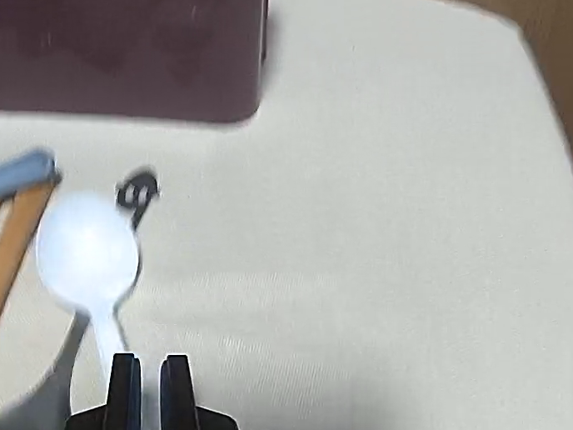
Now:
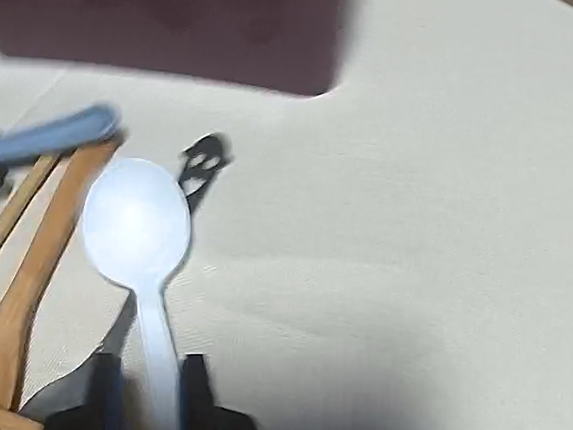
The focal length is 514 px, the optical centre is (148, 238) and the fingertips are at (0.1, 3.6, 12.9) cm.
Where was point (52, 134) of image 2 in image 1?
out of view
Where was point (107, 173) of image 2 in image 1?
[54, 207]
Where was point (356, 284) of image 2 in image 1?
[294, 296]
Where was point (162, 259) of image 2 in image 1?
[115, 282]
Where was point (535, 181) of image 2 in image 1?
[460, 185]
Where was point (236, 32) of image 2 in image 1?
[164, 70]
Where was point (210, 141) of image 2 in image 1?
[141, 175]
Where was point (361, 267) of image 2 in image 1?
[297, 280]
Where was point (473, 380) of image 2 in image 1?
[421, 384]
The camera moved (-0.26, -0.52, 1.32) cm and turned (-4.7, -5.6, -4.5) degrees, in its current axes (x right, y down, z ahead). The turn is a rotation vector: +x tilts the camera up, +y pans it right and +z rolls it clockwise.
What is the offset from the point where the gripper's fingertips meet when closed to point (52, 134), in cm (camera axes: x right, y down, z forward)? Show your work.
In image 1: out of view, so can't triangulate
Depth by eye ~ 19.2 cm
Right of the camera ~ -3.7 cm
Down from the camera ~ -4.0 cm
Offset = (right, down, depth) - fingertips = (-3.7, -4.0, 19.2) - (0.1, 3.6, 12.9) = (-3.8, -7.6, 6.3) cm
Between the fingers? no
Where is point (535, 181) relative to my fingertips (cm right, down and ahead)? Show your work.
In image 1: (460, 185)
Lens distortion: too large to triangulate
Depth by eye ~ 16.1 cm
Right of the camera ~ 15.5 cm
Down from the camera ~ -2.3 cm
Offset = (right, down, depth) - fingertips = (15.5, -2.3, 16.1) - (0.1, 3.6, 12.9) = (15.4, -5.9, 3.2) cm
Between the fingers? no
